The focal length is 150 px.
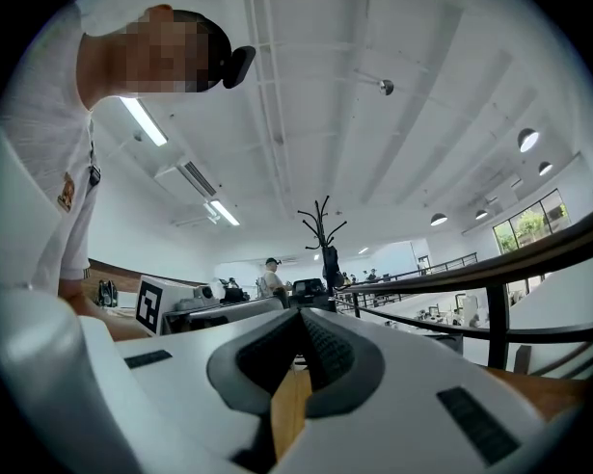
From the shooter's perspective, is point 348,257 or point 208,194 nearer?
point 208,194

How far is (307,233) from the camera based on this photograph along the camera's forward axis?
5.49 metres

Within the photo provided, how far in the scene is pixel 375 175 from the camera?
410.8cm

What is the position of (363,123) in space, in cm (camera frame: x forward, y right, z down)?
(254.6, 146.8, -249.4)

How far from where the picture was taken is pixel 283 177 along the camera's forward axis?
3.66 m

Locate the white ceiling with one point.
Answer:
(422, 46)

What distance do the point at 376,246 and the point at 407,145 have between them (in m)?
3.83

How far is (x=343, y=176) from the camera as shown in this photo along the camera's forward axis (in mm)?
4096

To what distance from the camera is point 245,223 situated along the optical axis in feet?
18.42

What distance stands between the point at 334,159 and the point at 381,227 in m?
3.57

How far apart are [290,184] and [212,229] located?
376.1 centimetres

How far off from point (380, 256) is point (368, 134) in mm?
4682

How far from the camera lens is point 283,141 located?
8.399ft

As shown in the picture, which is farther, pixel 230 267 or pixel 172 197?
pixel 230 267

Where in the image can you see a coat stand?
[318,229]

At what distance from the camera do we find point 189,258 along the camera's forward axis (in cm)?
427.6

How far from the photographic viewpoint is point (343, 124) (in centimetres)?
253.7

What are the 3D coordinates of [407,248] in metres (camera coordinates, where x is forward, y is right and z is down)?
(5.620, 4.982, 0.520)
